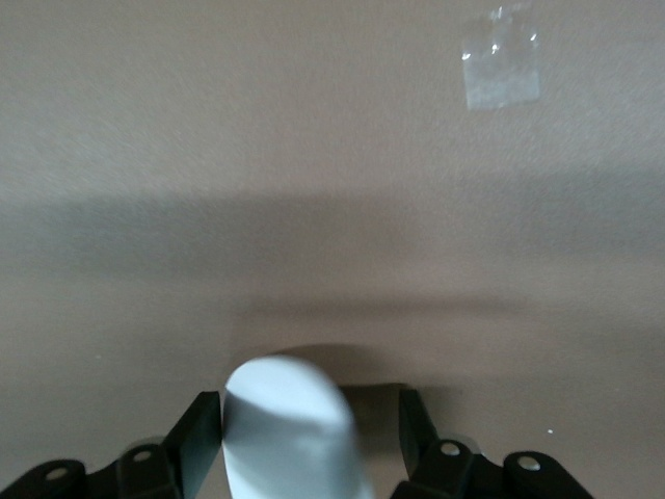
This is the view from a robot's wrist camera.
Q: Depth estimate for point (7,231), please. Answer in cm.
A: roughly 15.2 centimetres
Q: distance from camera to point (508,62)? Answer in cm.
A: roughly 12.9 centimetres
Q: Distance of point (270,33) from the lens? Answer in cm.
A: roughly 13.2 centimetres
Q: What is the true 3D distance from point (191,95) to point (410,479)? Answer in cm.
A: roughly 13.3 centimetres
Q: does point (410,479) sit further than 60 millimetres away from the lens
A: yep
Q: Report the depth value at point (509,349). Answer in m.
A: roughly 0.147 metres
